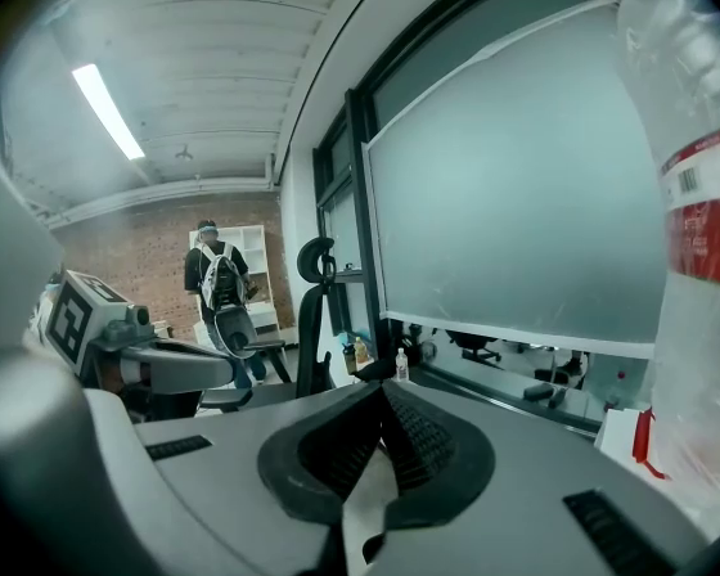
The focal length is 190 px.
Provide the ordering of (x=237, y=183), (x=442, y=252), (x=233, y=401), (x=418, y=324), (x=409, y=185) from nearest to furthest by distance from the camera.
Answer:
(x=233, y=401)
(x=442, y=252)
(x=409, y=185)
(x=418, y=324)
(x=237, y=183)

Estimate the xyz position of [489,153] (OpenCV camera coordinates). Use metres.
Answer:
(0.483, -0.523, 0.559)

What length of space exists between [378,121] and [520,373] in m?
1.814

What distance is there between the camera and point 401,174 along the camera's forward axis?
3.279ft

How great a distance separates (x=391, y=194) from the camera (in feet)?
3.645

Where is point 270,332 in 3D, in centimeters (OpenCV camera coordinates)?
(-115.9, 56.9, 240.6)

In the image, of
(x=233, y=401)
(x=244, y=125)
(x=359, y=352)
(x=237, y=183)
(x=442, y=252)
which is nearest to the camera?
(x=233, y=401)

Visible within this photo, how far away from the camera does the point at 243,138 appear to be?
187.5 cm

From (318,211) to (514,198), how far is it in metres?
1.918

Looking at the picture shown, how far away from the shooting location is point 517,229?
54.2 cm

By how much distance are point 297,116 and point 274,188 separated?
1.411 meters

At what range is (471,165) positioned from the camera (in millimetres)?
640

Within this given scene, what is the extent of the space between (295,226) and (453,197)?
1714 mm

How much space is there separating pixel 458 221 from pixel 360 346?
1097 mm

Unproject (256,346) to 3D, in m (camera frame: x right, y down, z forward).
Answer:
(-0.590, 0.329, 1.031)

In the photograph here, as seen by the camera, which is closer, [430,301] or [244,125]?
[430,301]

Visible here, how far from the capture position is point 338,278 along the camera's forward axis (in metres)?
1.892

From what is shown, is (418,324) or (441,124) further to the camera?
(418,324)

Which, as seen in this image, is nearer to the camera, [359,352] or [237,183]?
[359,352]

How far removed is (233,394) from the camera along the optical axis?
0.531m

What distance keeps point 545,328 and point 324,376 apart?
88.0 cm

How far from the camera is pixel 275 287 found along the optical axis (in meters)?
2.904

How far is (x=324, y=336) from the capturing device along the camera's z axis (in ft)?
7.214
